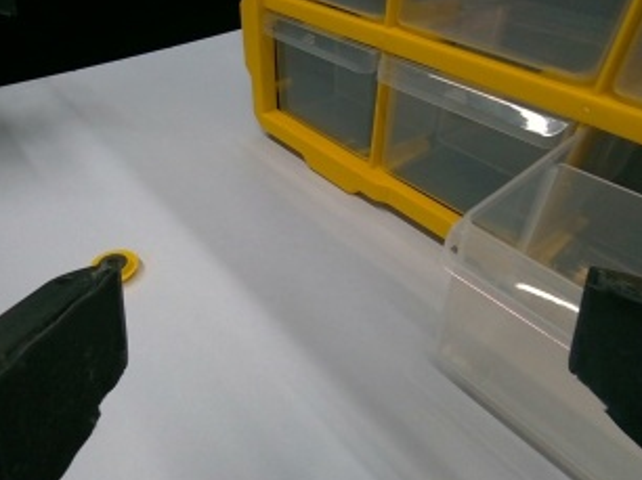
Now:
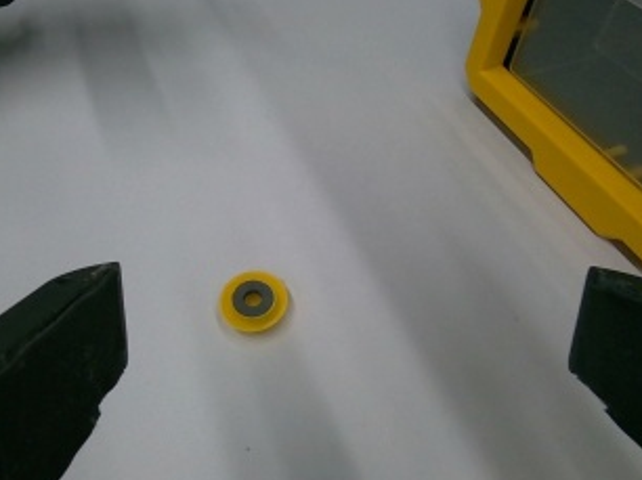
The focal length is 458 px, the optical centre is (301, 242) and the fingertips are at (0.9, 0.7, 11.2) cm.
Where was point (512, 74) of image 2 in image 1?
[284, 113]
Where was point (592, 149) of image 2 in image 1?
[336, 145]
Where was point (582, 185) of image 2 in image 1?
[332, 165]
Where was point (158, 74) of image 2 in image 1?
[30, 153]
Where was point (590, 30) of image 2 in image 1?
[328, 80]
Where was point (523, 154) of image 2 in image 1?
[299, 158]
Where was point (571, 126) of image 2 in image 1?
[321, 134]
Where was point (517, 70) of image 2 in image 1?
[286, 110]
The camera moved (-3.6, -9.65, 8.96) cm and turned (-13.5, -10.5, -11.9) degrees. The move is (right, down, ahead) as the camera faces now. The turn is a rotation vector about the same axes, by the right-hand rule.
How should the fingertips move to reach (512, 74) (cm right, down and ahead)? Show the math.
Match in image 1: (284, 113)
Lens distortion: small
Without the rotation = (284, 113) rotated by (13.5, 10.5, 11.9) degrees = (413, -9)
Disparity in x = 413 - 512 = -99 px
Pixels from centre = 413 - 301 = 112 px
Depth = (focal length * move right - pixels from centre * move ahead) / disparity = (458 * (-3.6) - 112 * 8.96) / (-99) = (-1648.8 - 1003.52) / (-99) = -2652.32 / (-99) = 26.8 cm
Right of the camera: about 12.5 cm
Down from the camera: about -10.0 cm
Offset = (right, down, depth) - fingertips = (12.5, -10.0, 26.8) - (0.9, 0.7, 11.2) = (11.6, -10.7, 15.6) cm
If I closed now, would that point be between the fingertips? no
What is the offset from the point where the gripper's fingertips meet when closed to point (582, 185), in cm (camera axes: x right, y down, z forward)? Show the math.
Match in image 1: (332, 165)
Lens distortion: small
Without the rotation = (332, 165) rotated by (13.5, 10.5, 11.9) degrees = (453, 61)
Disparity in x = 453 - 582 = -129 px
Pixels from centre = 453 - 301 = 152 px
Depth = (focal length * move right - pixels from centre * move ahead) / disparity = (458 * (-3.6) - 152 * 8.96) / (-129) = (-1648.8 - 1361.92) / (-129) = -3010.72 / (-129) = 23.3 cm
Right of the camera = (x - centre x) * depth / focal length = (582 - 301) * 23.3 / 458 = 14.3 cm
Down from the camera = (y - centre y) * depth / focal length = (185 - 242) * 23.3 / 458 = -2.9 cm
Offset = (right, down, depth) - fingertips = (14.3, -2.9, 23.3) - (0.9, 0.7, 11.2) = (13.4, -3.6, 12.1) cm
If I closed now, would that point be between the fingertips? no
